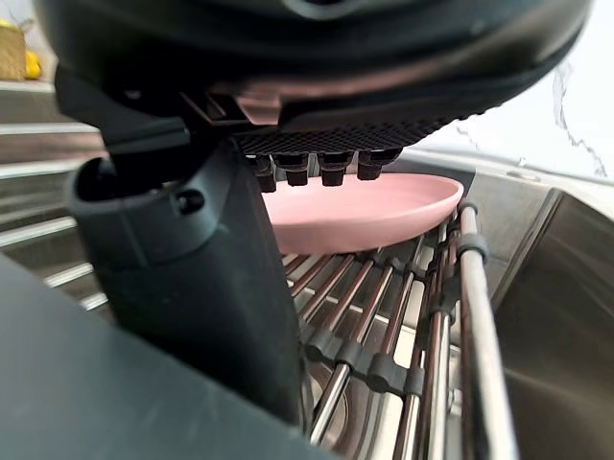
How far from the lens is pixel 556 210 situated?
243mm

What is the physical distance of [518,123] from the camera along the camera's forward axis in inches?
14.77

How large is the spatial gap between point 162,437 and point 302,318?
0.105m

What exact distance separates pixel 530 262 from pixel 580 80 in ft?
0.856

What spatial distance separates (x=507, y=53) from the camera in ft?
0.146

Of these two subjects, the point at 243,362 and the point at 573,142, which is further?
the point at 573,142

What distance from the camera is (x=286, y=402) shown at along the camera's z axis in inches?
2.77

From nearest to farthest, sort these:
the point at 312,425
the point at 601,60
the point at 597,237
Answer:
the point at 312,425 < the point at 597,237 < the point at 601,60

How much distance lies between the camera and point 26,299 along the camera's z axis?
0.158 ft

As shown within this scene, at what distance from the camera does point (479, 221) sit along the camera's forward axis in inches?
10.83

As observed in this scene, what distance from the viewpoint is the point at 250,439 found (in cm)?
3.7

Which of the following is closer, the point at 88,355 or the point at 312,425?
the point at 88,355

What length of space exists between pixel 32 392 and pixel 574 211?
0.987 feet

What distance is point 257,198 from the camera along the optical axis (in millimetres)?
66

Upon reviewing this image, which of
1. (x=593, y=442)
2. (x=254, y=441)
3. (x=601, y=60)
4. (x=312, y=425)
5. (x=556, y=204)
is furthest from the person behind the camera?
(x=601, y=60)

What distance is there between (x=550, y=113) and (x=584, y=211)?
223 mm

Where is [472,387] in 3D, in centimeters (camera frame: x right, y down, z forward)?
(2.9, 2.8, 5.4)

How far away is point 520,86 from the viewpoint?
2.06 inches

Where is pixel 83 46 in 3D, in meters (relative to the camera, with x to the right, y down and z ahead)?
(-0.033, -0.027, 0.041)

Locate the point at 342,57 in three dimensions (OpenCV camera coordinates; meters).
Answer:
(0.004, -0.027, 0.044)

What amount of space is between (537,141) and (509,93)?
417 millimetres

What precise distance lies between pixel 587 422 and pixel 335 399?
14.7 cm

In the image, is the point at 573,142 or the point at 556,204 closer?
the point at 556,204
